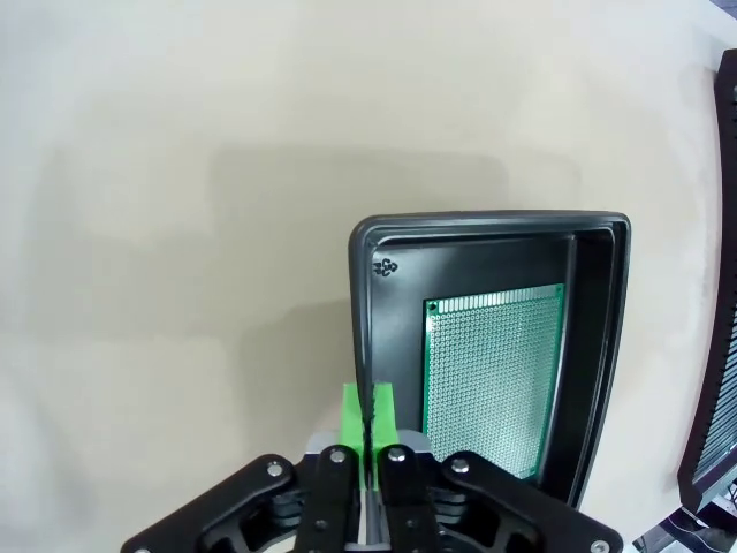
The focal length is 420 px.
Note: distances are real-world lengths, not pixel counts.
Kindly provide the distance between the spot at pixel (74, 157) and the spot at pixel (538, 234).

22.3 centimeters

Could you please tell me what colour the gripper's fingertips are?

Bright green

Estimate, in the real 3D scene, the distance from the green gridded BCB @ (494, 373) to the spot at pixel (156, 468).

18.9 centimeters

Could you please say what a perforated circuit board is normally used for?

Mounting and soldering electronic components

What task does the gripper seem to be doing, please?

Gripping the edge of a black tray

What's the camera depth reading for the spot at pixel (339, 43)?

17.5 centimeters

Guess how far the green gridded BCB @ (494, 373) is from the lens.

19.0 centimeters

